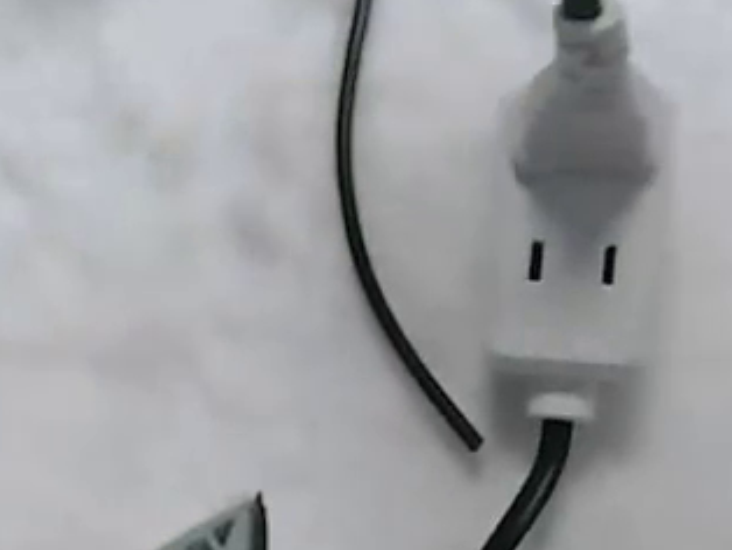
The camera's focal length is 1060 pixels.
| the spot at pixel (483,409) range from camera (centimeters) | 18.4 |
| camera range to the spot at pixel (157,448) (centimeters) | 19.1 |
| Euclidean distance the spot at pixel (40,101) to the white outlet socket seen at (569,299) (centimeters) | 10.4 |
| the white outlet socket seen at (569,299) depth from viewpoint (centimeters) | 17.6 |
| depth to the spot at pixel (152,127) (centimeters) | 19.5 |
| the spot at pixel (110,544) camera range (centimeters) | 19.1 |
